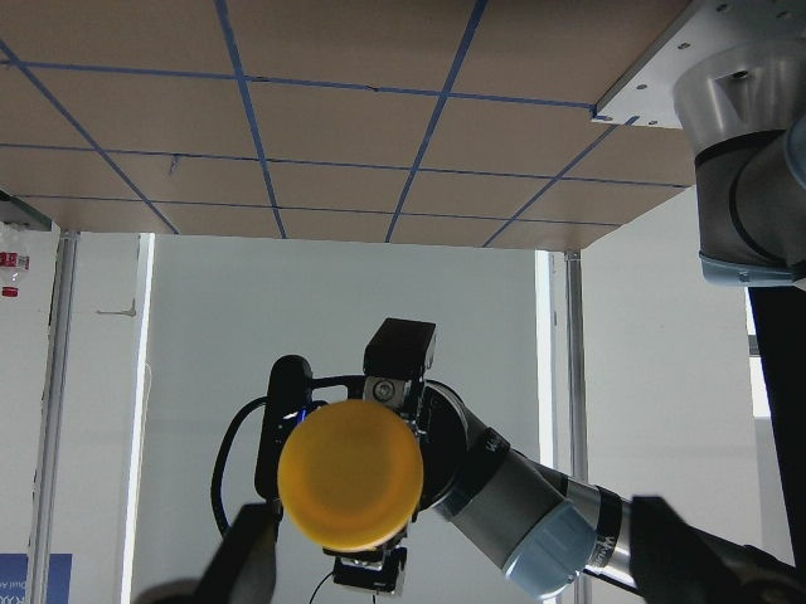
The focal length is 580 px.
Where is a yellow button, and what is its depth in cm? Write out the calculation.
Position in the image: (350, 462)
Edges: (296, 523), (407, 427)
Size in the image = √((407 - 296)² + (523 - 427)²) = 147 px
Actual size ≈ 4.1 cm
Depth = focal length · actual size / size in the image = 580 · 4.1 / 147 = 16.2 cm
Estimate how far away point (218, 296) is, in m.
2.366
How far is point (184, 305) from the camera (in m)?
2.352
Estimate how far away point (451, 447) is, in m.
0.383
